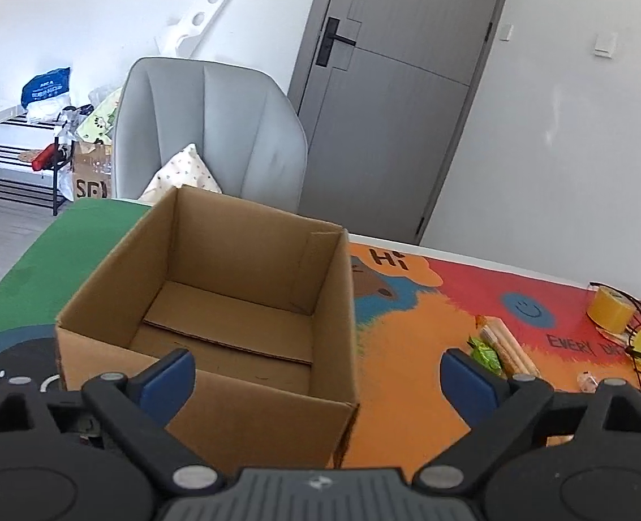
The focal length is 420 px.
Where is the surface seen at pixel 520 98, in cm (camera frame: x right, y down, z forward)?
(81.6, -65.7, 149.5)

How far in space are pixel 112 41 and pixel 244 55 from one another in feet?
2.06

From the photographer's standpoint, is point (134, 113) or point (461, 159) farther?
point (461, 159)

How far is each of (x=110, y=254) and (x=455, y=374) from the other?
20.0 centimetres

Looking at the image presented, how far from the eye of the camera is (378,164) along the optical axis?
6.614 feet

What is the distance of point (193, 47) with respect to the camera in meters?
1.54

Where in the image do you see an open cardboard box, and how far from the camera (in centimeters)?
(210,304), 36.8 centimeters

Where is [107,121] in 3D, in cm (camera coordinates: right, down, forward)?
(-82.1, -53.3, 142.0)

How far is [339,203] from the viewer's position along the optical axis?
2094 millimetres

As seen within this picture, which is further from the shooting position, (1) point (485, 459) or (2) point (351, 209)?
(2) point (351, 209)

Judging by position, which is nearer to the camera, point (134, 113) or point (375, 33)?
point (134, 113)

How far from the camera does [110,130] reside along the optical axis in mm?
1444

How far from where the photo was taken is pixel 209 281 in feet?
1.25

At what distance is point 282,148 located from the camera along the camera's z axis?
951mm

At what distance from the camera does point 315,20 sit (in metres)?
1.63

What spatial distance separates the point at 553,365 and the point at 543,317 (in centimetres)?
12.1

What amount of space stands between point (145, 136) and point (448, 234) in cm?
153.5

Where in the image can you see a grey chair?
(205, 129)

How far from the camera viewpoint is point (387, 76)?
5.897ft
